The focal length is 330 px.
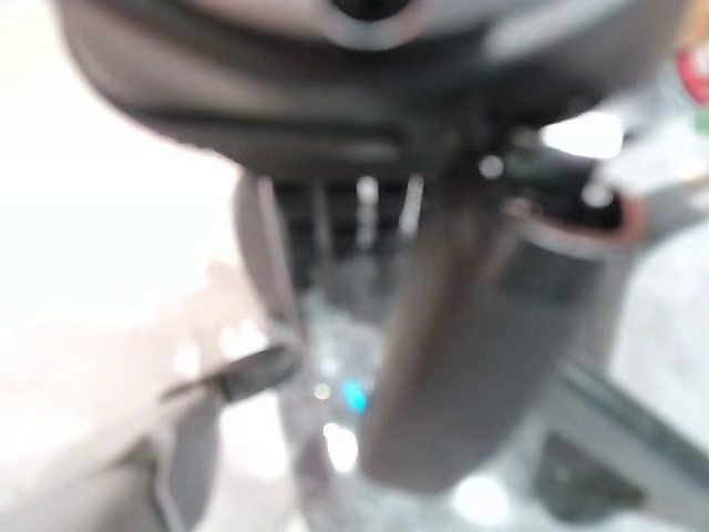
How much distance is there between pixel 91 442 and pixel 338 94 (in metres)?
0.132

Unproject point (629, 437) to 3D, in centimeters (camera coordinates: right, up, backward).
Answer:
(14.2, -8.7, -18.4)

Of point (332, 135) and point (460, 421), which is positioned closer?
point (332, 135)

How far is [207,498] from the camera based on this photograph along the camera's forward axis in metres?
0.119

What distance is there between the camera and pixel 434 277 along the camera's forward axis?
63 mm

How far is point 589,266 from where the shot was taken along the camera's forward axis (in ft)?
0.158

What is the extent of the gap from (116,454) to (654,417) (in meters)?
0.253

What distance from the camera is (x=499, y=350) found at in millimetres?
61

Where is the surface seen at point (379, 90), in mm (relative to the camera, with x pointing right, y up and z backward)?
(1, 25, -45)

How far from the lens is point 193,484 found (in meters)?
0.104

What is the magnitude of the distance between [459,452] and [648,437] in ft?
0.560

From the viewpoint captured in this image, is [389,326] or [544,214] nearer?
[544,214]

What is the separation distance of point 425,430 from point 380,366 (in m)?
0.019

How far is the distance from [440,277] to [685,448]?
223 mm

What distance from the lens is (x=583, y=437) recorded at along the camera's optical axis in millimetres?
185

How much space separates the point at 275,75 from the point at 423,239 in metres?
0.038

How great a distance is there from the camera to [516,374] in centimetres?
6.3

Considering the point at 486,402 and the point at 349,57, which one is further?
the point at 486,402

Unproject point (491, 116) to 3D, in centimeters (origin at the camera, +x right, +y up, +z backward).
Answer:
(1.7, 2.3, -4.9)

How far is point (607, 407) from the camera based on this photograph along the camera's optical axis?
7.27 inches

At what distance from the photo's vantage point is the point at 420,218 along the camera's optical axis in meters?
0.075
